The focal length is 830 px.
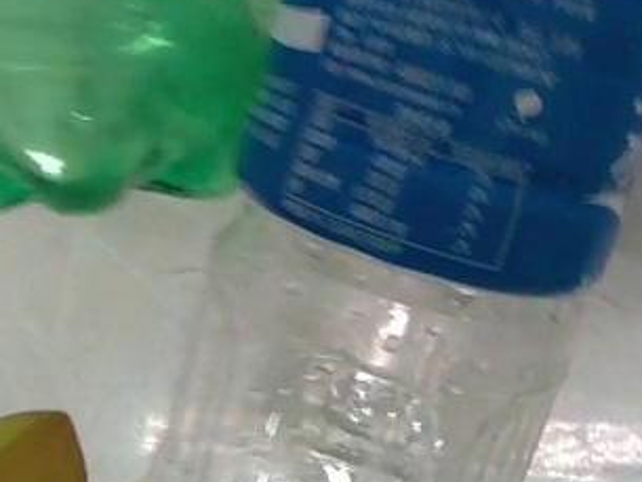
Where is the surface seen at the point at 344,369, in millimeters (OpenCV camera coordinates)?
(4, 18, 121)

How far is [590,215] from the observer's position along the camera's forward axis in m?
0.112

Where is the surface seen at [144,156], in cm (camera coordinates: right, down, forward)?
(-2.8, -1.4, 14.0)

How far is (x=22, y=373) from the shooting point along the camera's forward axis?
0.683ft

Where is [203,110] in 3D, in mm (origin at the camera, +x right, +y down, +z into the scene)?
(-20, -22, 143)

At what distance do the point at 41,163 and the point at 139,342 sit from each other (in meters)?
0.071

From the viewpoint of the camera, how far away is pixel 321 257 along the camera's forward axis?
0.117 metres

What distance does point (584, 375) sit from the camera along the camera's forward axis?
0.550 feet

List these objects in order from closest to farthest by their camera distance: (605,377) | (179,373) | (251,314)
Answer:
1. (251,314)
2. (605,377)
3. (179,373)

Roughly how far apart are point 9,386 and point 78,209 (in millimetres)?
86

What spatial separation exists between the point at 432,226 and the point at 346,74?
23 mm

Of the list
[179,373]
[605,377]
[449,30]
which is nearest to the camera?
[449,30]

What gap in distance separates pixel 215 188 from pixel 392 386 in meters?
0.053

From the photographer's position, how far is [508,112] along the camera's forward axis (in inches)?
4.05

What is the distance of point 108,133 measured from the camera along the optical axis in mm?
137

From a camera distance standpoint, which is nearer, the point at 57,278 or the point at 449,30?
the point at 449,30

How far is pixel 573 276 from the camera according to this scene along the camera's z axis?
11.5 centimetres

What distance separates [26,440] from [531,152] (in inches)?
2.59

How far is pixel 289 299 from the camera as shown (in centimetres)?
12.2

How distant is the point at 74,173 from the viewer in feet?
0.448

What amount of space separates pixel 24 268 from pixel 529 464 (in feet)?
0.399

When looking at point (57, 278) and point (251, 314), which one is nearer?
point (251, 314)

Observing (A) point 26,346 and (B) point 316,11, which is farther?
(A) point 26,346
